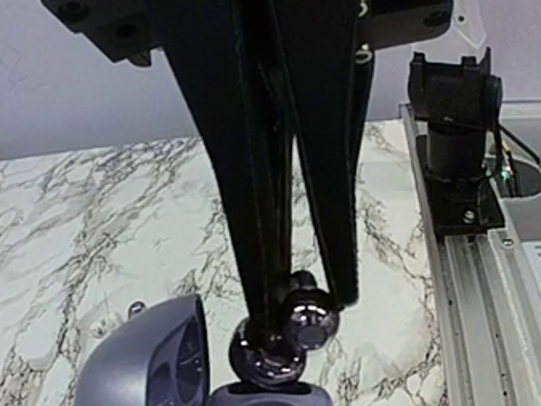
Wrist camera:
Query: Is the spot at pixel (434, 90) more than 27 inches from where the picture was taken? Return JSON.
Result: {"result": false}
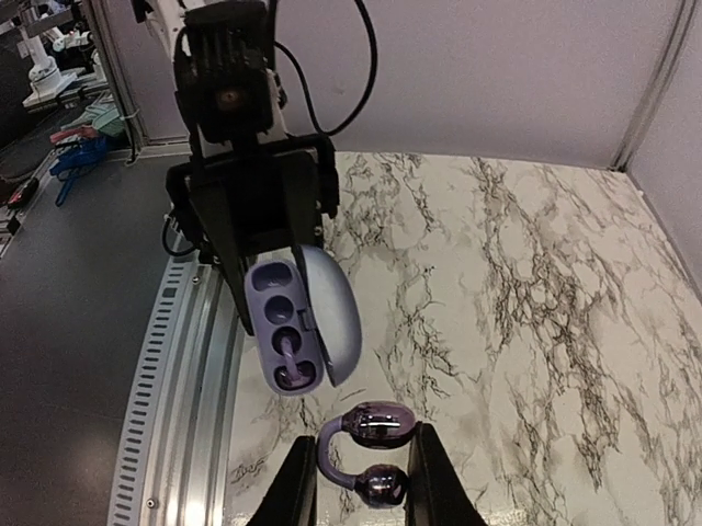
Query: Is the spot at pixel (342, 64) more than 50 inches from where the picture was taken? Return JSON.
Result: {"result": false}
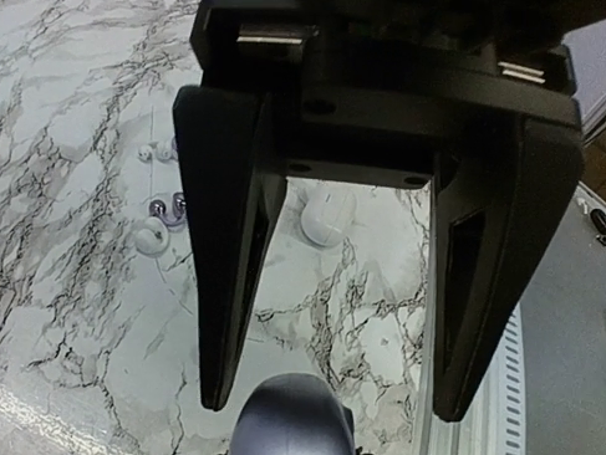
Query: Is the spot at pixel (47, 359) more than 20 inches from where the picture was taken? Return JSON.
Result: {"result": false}
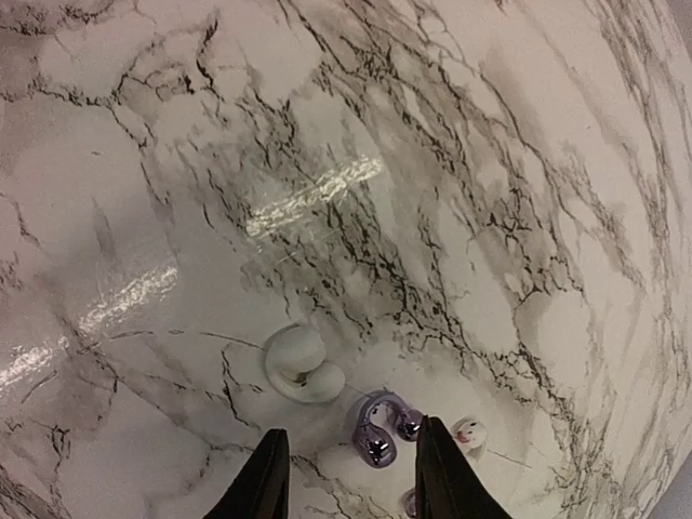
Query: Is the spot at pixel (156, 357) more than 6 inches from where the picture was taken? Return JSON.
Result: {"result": false}
